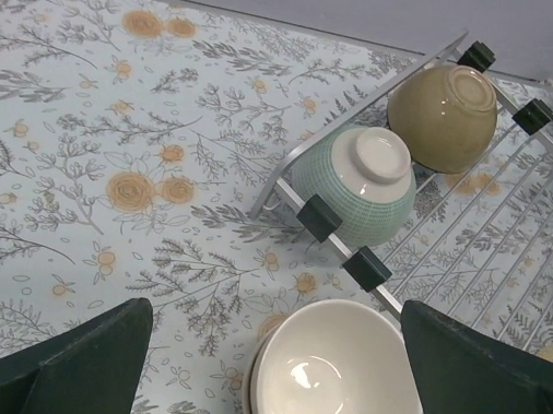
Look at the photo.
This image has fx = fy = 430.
**Question:** teleop check: sideways distance from claw to the dish rack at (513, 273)? Reply in plain English.
**Answer:** About 253 mm right.

**Question:** From the jaws, how far left or right is the cream bowl at (336, 401)? Reply in plain English.
**Answer:** Something like 44 mm right.

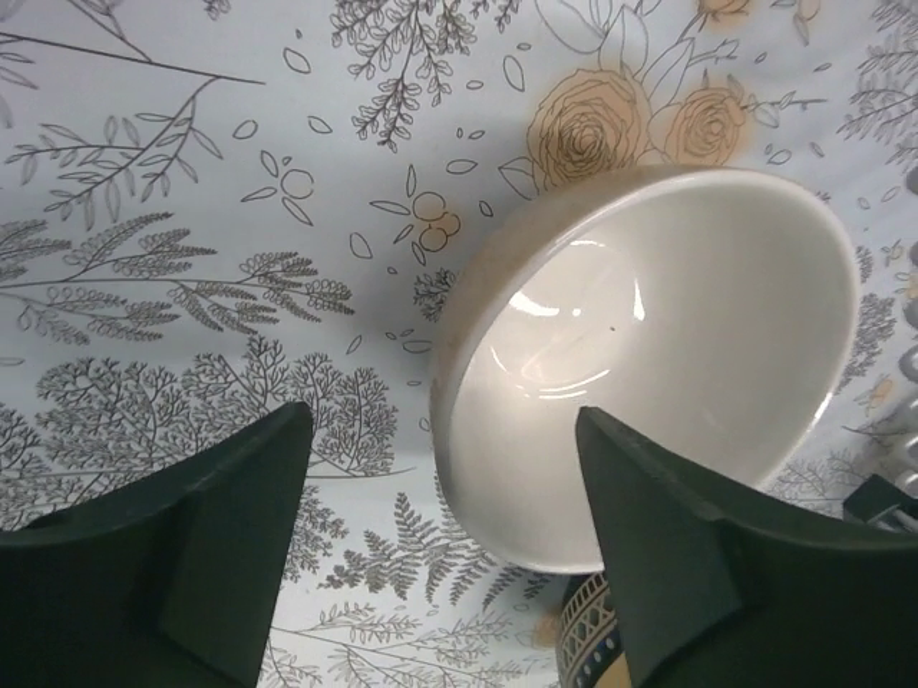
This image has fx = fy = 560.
**Question:** teleop check: sideways distance from claw to the cream bowl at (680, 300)? Reply in plain English.
**Answer:** About 75 mm right.

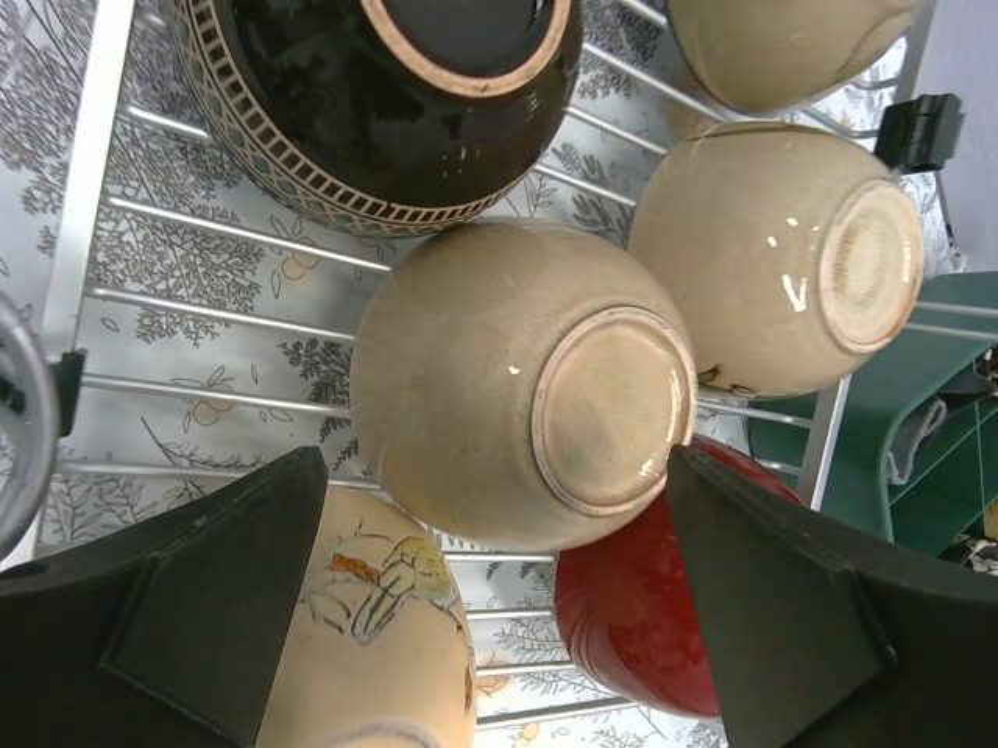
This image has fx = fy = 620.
**Question:** teleop check: sideways distance from claw to the red bowl at (626, 614)? Reply in plain English.
**Answer:** About 47 mm right.

